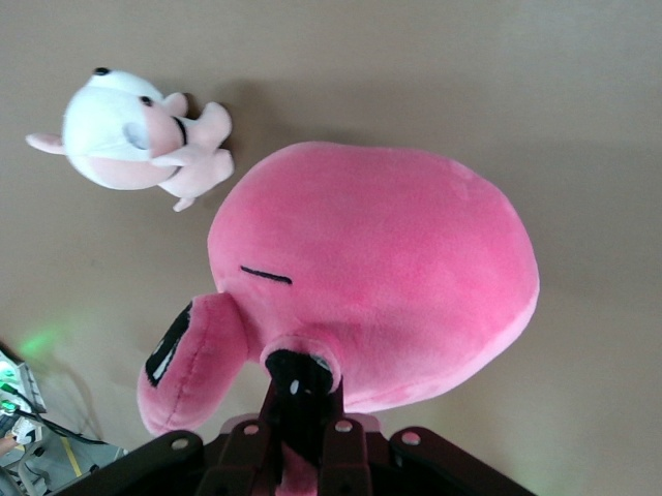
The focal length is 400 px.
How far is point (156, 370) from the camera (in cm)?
15.7
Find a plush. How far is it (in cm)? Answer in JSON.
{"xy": [127, 138], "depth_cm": 35.2}
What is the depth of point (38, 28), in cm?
51.4
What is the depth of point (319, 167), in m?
0.195
